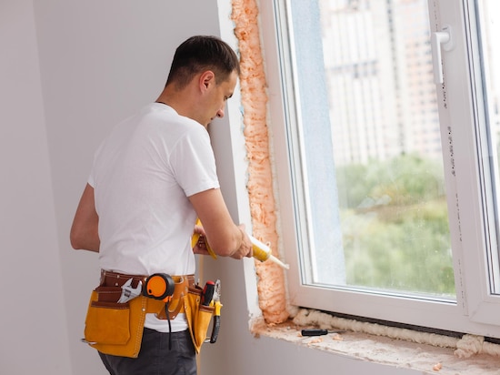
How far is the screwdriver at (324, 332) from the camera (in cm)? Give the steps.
Edge pixels: (300, 333), (343, 331)
Actual span parallel to the image plane ≈ 13.4 cm
Span in pixels = √((343 − 300)² + (333 − 331)²) = 43 px
Focal length ≈ 640 px
Distance = focal length × actual span / span in pixels = 640 × 13.4 / 43 = 199.4 cm
